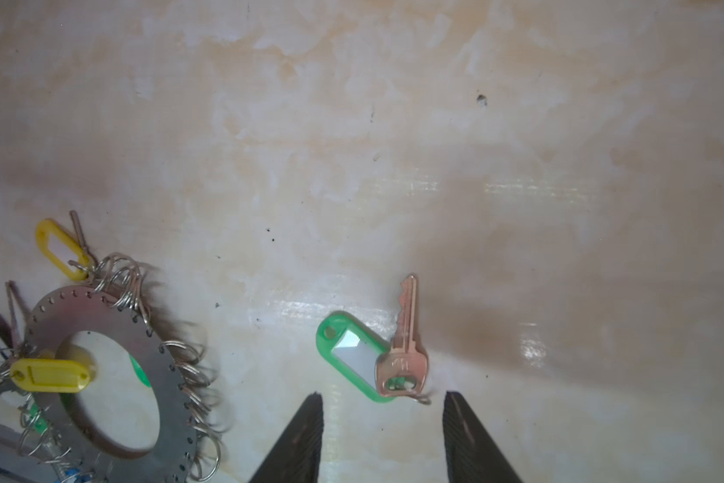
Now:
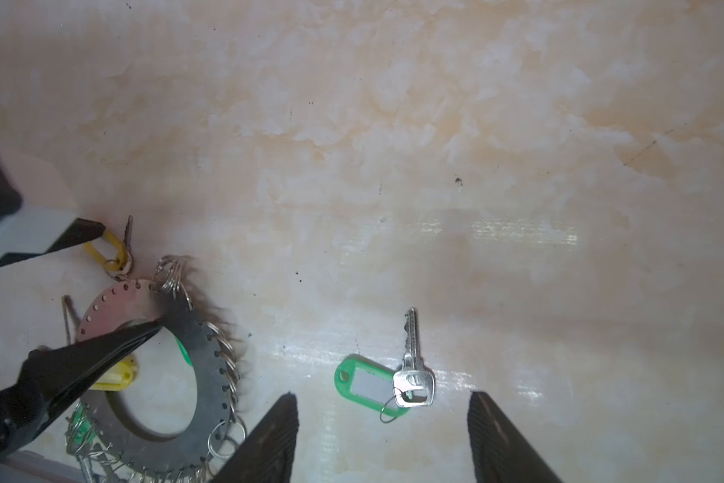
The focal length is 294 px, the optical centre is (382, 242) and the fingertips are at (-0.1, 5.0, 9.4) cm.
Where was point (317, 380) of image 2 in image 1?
[299, 360]
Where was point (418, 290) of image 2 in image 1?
[422, 250]
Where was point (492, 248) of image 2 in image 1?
[523, 194]
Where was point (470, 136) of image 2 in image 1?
[500, 30]
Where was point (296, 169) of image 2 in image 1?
[260, 90]
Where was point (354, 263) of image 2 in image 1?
[339, 216]
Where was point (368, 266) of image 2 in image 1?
[358, 220]
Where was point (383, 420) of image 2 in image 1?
[376, 406]
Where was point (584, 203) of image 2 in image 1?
[665, 126]
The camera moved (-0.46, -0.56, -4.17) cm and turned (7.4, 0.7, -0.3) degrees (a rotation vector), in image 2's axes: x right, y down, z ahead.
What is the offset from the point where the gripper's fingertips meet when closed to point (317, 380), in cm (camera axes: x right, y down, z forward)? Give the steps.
Same point in image 1: (299, 360)
Lens distortion: small
With the camera's turn undone = (299, 360) rotated by (-7.4, -0.7, 0.3) degrees = (289, 407)
Parallax in x = 289 − 317 = -28 px
Pixels from centre = 289 − 382 = -93 px
Depth = (focal length × move right − pixels from centre × move ahead) / parallax = (294 × (-0.46) − (-93) × (-4.17)) / (-28) = (-135.24 − 387.81) / (-28) = -523.05 / (-28) = 18.7 cm
Right of the camera ≈ -4.2 cm
Down from the camera ≈ 8.2 cm
From the fingertips = (right, down, depth) − fingertips = (-4.2, 8.2, 18.7) − (-0.1, 5.0, 9.4) = (-4.1, 3.2, 9.3) cm
Between the fingers? no
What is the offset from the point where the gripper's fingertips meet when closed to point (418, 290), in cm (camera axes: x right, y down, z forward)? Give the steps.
Same point in image 1: (422, 250)
Lens distortion: small
With the camera's turn undone = (422, 250) rotated by (-7.4, -0.7, 0.3) degrees = (419, 289)
Parallax in x = 419 − 418 = 1 px, too small to triangulate
Estimated depth ≈ 17.2 cm
Right of the camera ≈ 2.1 cm
Down from the camera ≈ 2.6 cm
From the fingertips = (right, down, depth) − fingertips = (2.1, 2.6, 17.2) − (-0.1, 5.0, 9.4) = (2.2, -2.4, 7.8) cm
Between the fingers? no
